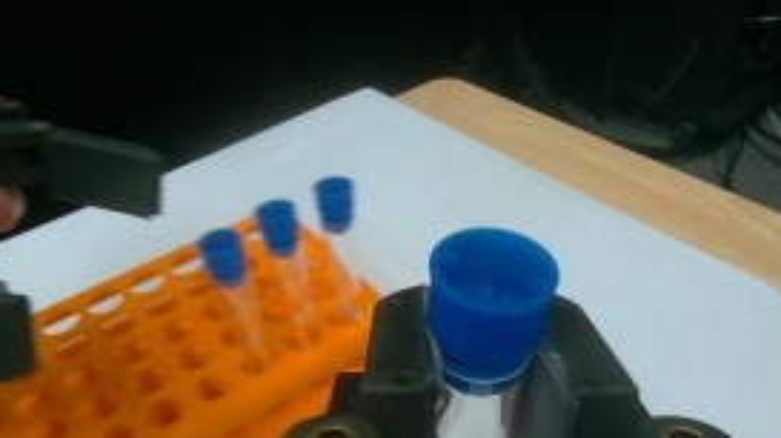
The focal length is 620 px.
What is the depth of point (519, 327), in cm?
6.9
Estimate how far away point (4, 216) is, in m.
0.212
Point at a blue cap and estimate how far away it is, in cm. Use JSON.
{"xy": [493, 273], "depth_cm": 7.2}
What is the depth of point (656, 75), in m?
1.425
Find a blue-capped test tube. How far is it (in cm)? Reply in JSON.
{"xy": [276, 213], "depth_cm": 24.2}
